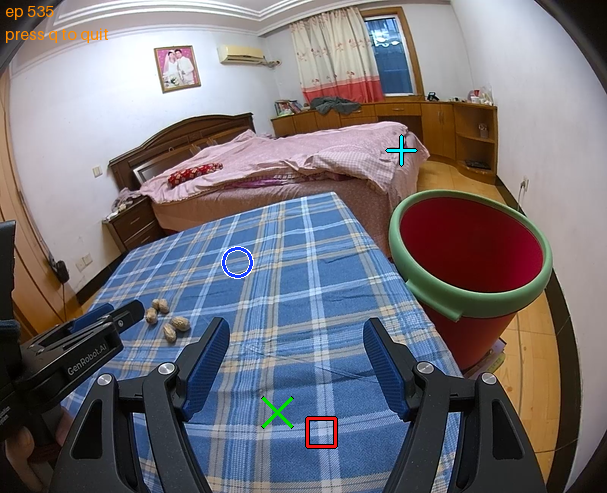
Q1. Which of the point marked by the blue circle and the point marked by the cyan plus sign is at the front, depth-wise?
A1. point marked by the blue circle

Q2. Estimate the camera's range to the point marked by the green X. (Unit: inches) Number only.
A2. 6.0

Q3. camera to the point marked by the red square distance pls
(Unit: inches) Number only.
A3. 5.2

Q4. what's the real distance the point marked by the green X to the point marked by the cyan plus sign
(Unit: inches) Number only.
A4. 53.7

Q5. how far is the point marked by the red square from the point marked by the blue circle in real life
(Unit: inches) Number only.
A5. 10.6

